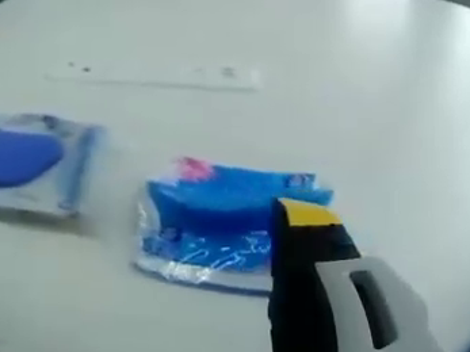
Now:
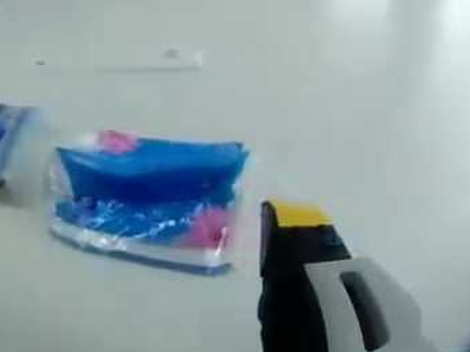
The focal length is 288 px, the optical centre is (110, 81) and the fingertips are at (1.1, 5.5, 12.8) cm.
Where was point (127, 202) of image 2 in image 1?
[213, 234]
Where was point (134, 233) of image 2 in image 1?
[221, 264]
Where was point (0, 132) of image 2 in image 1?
[59, 151]
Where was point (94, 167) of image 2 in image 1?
[180, 199]
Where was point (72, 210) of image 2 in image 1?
[157, 243]
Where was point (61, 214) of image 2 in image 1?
[148, 248]
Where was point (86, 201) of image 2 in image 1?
[169, 233]
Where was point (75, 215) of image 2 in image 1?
[159, 248]
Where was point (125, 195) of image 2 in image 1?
[213, 228]
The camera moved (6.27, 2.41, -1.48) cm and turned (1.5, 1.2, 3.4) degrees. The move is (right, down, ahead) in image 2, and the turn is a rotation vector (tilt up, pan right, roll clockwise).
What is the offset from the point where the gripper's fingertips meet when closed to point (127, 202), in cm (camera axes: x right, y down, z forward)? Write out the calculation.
Same point in image 1: (213, 234)
Lens distortion: too large to triangulate
Depth: about 18.4 cm
Right of the camera: about 1.2 cm
Down from the camera: about 8.3 cm
Offset = (right, down, depth) - fingertips = (1.2, 8.3, 18.4) - (1.1, 5.5, 12.8) = (0.1, 2.8, 5.6) cm
Between the fingers? no
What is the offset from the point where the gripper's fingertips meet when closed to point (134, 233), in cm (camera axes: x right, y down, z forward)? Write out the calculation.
Same point in image 1: (221, 264)
Lens distortion: too large to triangulate
Depth: about 16.9 cm
Right of the camera: about 1.6 cm
Down from the camera: about 10.0 cm
Offset = (right, down, depth) - fingertips = (1.6, 10.0, 16.9) - (1.1, 5.5, 12.8) = (0.5, 4.5, 4.1) cm
Between the fingers? no
